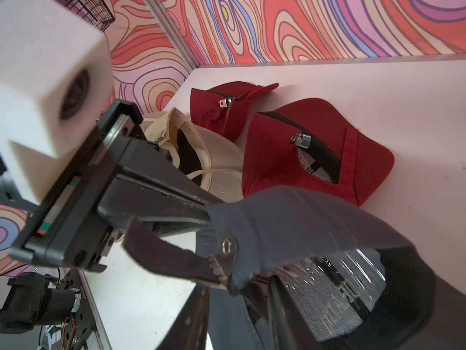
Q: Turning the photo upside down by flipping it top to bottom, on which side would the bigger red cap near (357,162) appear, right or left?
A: right
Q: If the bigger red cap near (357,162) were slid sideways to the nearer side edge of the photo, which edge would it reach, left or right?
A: right
